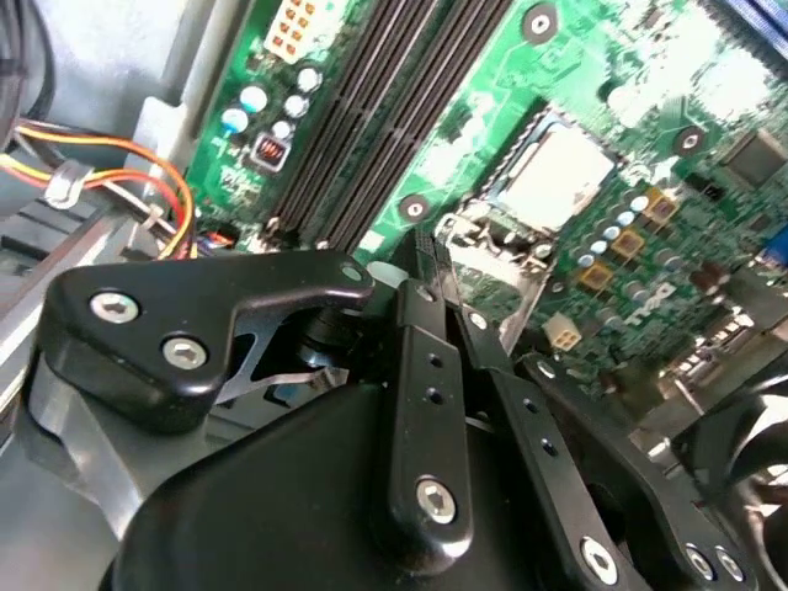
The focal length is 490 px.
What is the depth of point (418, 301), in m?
0.12
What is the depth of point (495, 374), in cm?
10.3
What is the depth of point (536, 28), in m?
0.16
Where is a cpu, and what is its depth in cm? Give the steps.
Position in the image: (560, 172)
Edge pixels: (518, 220), (591, 142)
Span in the image = sqrt((591 - 518)^2 + (220 - 142)^2) = 107 px
True span ≈ 3.8 cm
Depth = focal length * true span / span in the image = 490 * 3.8 / 107 = 17.4 cm
